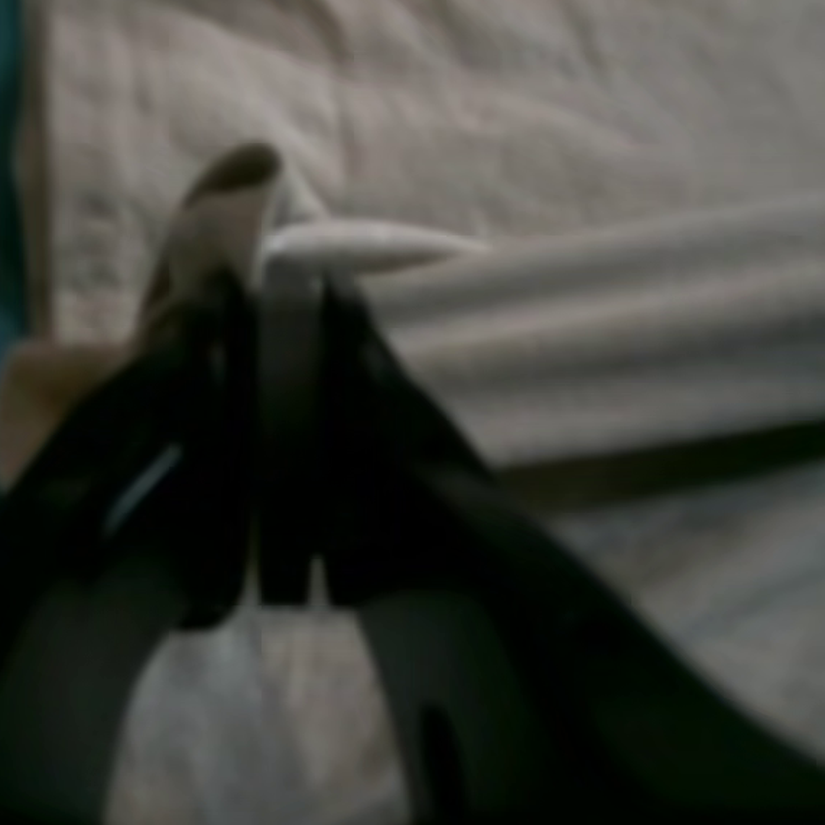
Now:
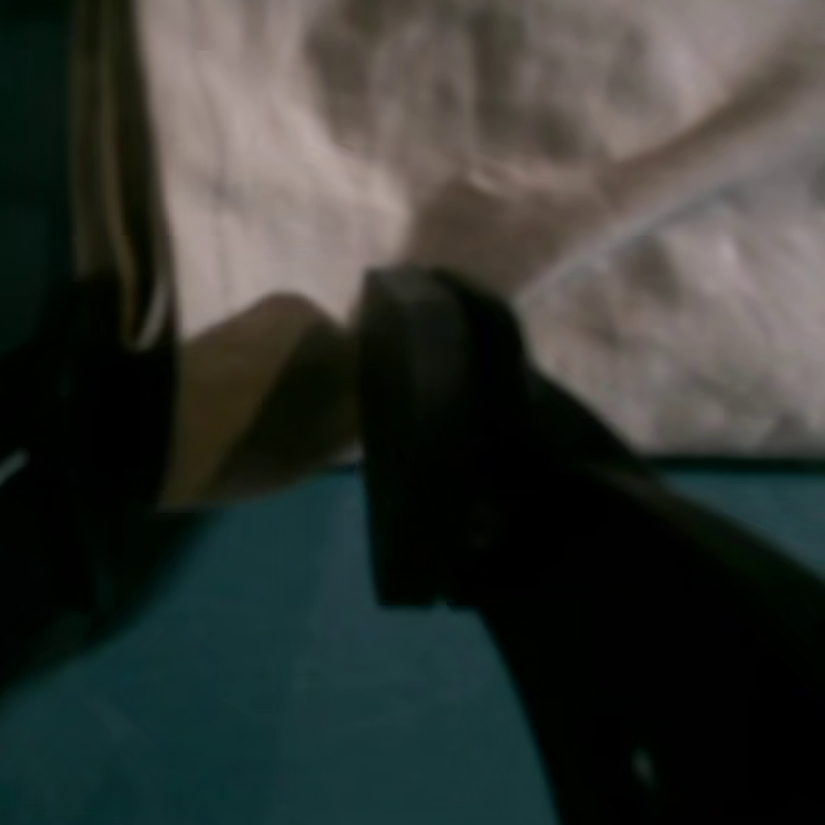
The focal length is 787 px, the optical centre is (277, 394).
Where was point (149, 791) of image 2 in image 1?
out of view
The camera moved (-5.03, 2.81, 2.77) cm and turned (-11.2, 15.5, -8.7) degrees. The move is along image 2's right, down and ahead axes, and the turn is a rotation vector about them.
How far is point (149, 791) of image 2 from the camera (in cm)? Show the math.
Match in image 1: out of view, so can't triangulate
Depth by eye: about 11.9 cm
